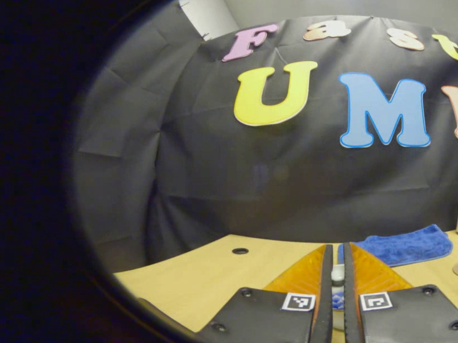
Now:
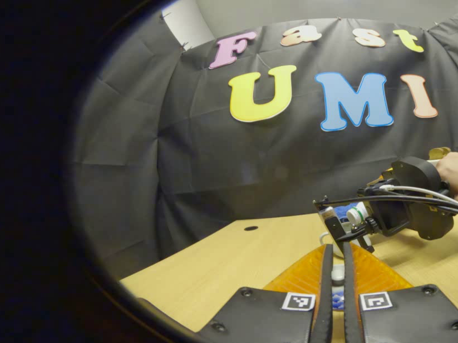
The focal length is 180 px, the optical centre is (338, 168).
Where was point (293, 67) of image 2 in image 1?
[314, 64]
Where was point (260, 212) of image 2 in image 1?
[258, 231]
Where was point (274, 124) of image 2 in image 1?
[285, 132]
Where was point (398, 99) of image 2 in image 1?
[437, 114]
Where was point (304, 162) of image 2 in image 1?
[313, 183]
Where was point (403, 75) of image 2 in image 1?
[444, 86]
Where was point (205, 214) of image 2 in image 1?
[196, 222]
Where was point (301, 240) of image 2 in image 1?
hidden
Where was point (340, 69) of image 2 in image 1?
[371, 71]
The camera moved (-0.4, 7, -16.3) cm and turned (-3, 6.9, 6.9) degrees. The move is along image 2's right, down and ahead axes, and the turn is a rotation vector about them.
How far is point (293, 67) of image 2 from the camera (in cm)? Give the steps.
Match in image 1: (314, 64)
Lens distortion: too large to triangulate
Depth by eye ≈ 74.3 cm
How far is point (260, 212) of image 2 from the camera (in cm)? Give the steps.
Match in image 1: (258, 231)
Lens distortion: too large to triangulate
Depth by eye ≈ 74.5 cm
